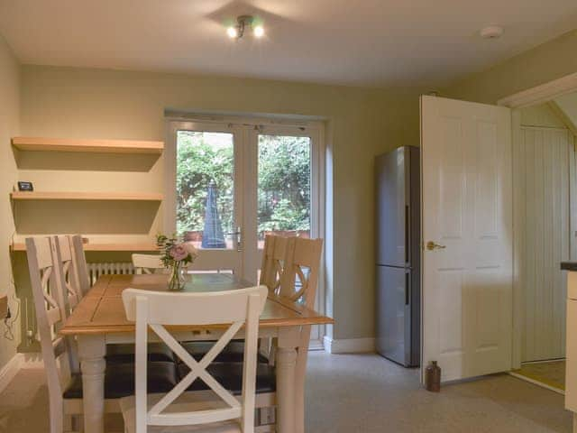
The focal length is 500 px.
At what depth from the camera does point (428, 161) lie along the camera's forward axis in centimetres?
352

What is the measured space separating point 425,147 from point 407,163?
0.54m

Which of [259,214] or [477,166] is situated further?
[259,214]

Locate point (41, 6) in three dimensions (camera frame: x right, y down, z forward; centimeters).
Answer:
(-147, -125, 299)

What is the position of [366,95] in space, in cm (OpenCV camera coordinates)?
(73, -114, 470)

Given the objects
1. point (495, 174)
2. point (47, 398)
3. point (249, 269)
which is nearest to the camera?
point (47, 398)

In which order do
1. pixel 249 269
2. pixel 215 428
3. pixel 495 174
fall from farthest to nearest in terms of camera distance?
1. pixel 249 269
2. pixel 495 174
3. pixel 215 428

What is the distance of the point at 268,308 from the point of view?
203 cm

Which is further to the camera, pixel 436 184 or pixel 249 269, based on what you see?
pixel 249 269

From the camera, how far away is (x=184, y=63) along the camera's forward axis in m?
3.99

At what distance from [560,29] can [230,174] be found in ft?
9.08

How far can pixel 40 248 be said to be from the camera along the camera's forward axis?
6.84 feet

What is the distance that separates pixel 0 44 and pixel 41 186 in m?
1.10

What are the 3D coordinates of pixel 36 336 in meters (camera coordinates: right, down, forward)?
(-2.00, 0.95, 3.97)

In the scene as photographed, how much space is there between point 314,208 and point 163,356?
2.56 metres

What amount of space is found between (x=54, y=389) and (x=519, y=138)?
3.64 m

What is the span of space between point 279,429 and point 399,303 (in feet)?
7.92

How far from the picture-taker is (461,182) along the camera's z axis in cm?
364

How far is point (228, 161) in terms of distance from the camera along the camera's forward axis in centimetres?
455

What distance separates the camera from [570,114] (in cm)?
423

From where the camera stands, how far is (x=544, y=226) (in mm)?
4258

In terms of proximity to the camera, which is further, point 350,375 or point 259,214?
point 259,214

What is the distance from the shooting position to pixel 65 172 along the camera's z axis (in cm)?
408
